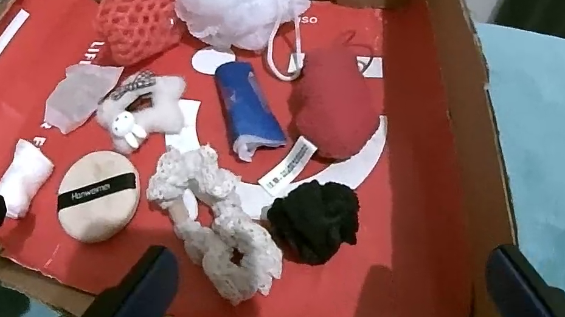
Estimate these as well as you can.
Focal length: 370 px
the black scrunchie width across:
3.7 centimeters.
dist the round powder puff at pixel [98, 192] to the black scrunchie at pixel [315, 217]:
12.1 centimeters.
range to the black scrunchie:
15.2 centimeters.
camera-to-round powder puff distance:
17.3 centimeters.
